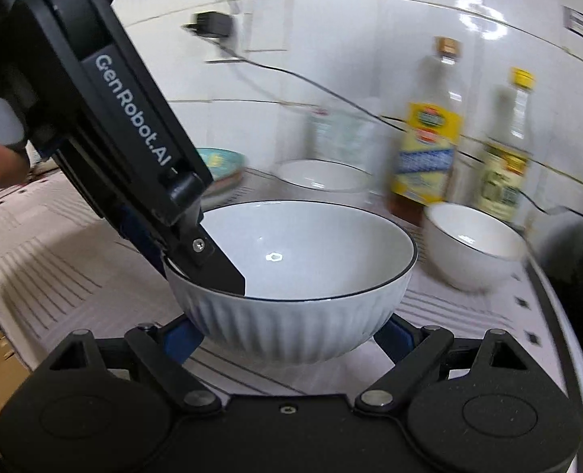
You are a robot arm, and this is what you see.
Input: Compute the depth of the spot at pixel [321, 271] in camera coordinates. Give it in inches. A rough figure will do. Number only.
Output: 7
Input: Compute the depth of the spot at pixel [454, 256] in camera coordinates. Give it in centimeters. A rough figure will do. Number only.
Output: 24
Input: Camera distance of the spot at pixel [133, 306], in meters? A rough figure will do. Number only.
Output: 0.21
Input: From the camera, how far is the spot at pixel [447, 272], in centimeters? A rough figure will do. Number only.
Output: 26
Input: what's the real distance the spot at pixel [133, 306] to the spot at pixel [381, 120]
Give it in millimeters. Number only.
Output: 404
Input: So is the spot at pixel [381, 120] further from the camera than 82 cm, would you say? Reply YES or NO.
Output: NO
